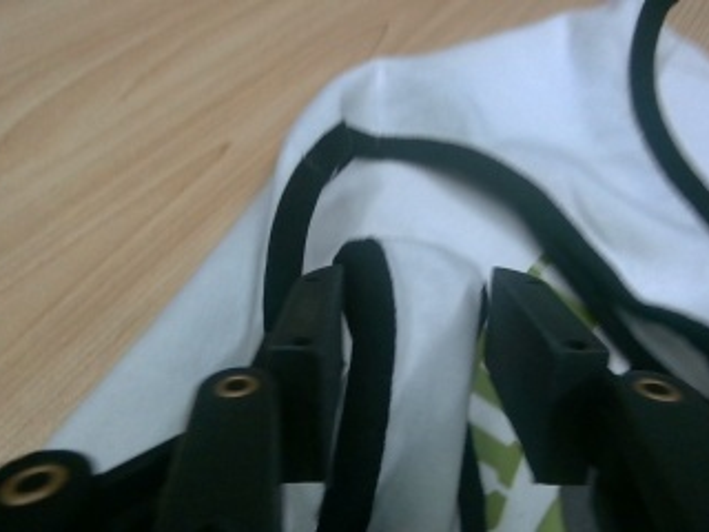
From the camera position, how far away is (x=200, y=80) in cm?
18.7

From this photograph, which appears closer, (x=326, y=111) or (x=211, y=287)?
(x=211, y=287)

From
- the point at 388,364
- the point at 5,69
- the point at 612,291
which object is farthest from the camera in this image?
the point at 5,69

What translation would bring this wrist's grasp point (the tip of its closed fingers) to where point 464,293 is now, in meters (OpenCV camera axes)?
(0.014, 0.000, 0.008)

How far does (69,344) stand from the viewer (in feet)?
0.42

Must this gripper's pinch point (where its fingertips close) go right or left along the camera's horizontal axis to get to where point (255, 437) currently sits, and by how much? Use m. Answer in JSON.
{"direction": "left", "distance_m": 0.025}

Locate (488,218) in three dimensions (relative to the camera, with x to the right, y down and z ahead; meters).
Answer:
(0.043, -0.015, 0.151)

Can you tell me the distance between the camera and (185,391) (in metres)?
0.12

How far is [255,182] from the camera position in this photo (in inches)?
6.30

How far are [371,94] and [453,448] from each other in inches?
4.94

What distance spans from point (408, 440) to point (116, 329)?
84mm

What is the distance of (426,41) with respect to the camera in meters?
0.21

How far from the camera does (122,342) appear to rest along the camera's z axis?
0.421ft

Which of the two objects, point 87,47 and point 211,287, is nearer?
point 211,287

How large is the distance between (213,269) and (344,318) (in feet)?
0.17

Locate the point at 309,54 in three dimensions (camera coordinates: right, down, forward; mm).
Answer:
(-19, -88, 199)

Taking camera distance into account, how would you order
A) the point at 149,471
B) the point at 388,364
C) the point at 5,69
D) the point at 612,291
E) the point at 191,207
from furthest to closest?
the point at 5,69 → the point at 191,207 → the point at 612,291 → the point at 388,364 → the point at 149,471

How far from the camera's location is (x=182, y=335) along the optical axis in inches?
4.94

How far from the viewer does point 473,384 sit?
106mm

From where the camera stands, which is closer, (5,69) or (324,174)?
(324,174)

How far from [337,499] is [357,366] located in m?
0.03

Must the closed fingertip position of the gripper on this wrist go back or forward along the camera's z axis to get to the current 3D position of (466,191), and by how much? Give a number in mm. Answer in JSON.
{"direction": "forward", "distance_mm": 45}

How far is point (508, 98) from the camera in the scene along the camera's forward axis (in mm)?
171

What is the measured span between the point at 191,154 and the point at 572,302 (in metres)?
0.13

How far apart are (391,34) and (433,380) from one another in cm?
16.6

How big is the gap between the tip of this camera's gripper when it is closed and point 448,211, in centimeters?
4.9

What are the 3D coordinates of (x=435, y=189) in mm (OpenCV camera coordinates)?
(27, -25, 157)
